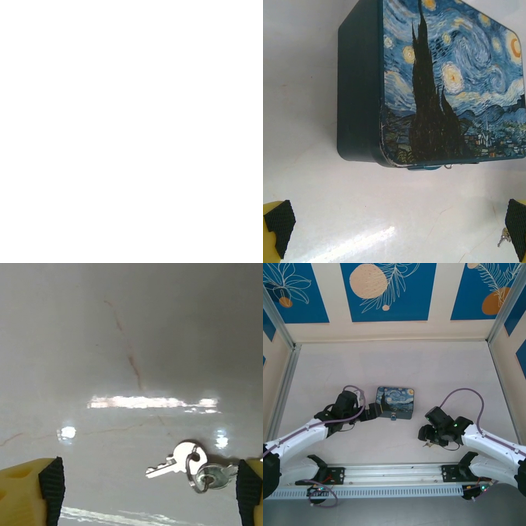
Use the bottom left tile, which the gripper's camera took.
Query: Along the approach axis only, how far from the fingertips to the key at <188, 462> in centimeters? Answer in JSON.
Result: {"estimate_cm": 2.7}
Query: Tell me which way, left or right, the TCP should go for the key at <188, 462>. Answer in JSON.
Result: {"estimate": "right"}
